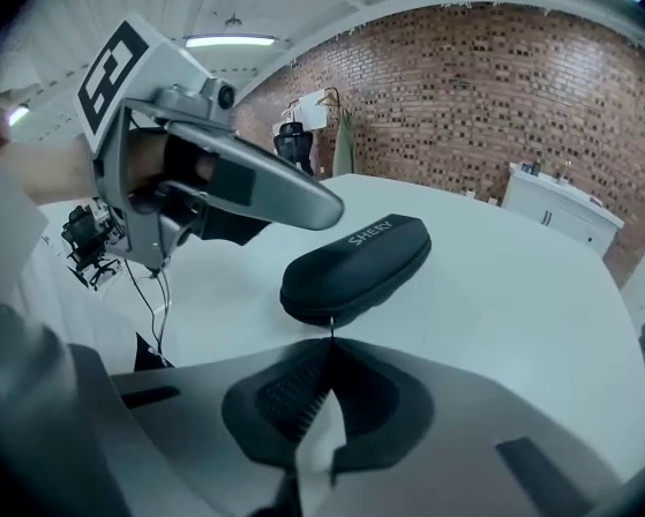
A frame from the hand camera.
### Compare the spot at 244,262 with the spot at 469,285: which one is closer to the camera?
the spot at 469,285

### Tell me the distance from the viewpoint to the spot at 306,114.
approximately 6.0 feet

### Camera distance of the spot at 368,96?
approximately 5.1 feet

